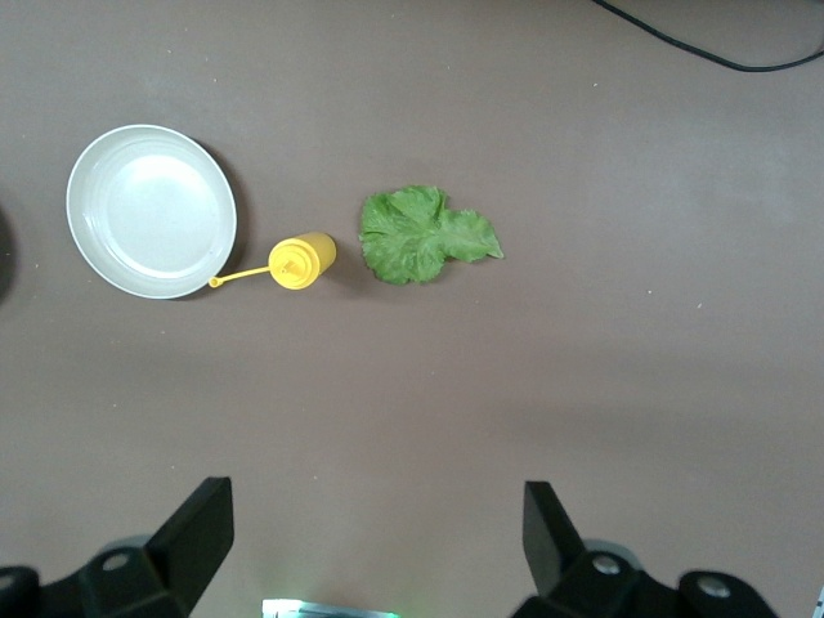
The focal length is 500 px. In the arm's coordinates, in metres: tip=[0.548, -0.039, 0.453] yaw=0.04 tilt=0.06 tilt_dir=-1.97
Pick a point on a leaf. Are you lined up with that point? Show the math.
Leaf: pixel (410, 232)
Where the gripper would land: (412, 296)
Offset right in the image ≈ -0.002 m
Offset up in the image ≈ 0.079 m
Image right, in the arm's axes = (cos(yaw), sin(yaw)) = (cos(0.04), sin(0.04)) = (0.999, 0.040)
Image up, in the arm's axes = (-sin(yaw), cos(yaw)) = (-0.040, 0.999)
Move = offset right × image right + offset up × image up = -0.002 × (0.999, 0.040) + 0.079 × (-0.040, 0.999) = (-0.005, 0.079) m
Target = tip + move = (0.548, -0.039) + (-0.005, 0.079) = (0.543, 0.040) m
Distance to move = √((-0.005)² + 0.079²) = 0.079 m
Lined up (within 0.02 m)? 0.079 ≥ 0.02, so no
